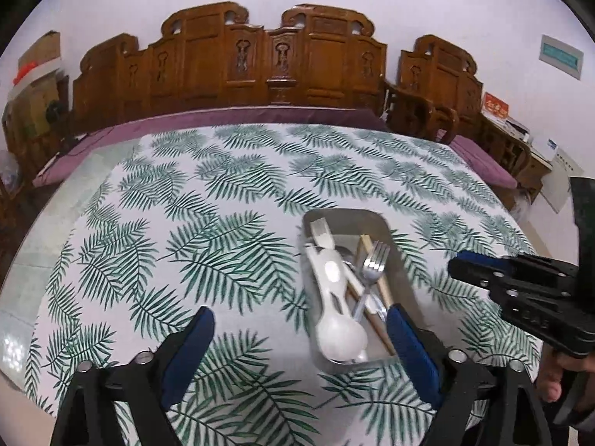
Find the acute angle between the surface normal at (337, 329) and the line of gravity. About 20 deg
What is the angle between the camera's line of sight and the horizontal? About 44 deg
